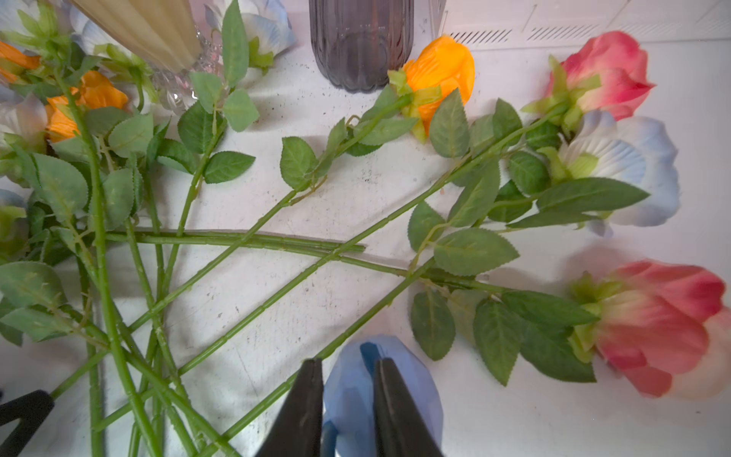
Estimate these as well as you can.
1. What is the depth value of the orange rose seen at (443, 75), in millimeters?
Approximately 218 mm.
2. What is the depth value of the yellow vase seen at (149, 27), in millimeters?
Approximately 210 mm.
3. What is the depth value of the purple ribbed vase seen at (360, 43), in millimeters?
Approximately 227 mm.
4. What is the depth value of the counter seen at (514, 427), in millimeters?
Approximately 181 mm.
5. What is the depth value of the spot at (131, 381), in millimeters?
Approximately 171 mm.
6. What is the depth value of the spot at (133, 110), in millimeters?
Approximately 259 mm.
